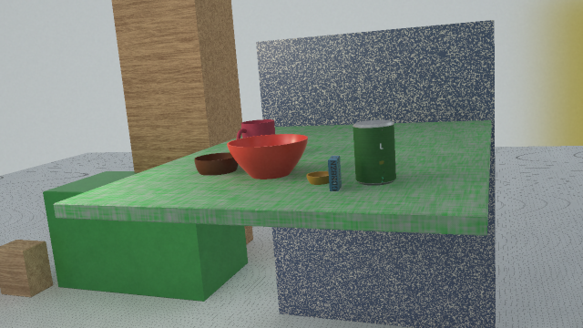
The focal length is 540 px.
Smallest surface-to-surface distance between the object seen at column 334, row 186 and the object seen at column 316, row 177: 19 mm
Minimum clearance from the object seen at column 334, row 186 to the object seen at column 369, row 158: 31 mm
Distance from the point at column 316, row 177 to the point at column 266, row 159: 112 mm
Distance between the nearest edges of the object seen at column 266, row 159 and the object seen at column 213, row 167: 25 mm
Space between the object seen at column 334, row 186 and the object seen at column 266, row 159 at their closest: 104 mm
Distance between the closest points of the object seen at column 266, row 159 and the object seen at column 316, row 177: 53 mm
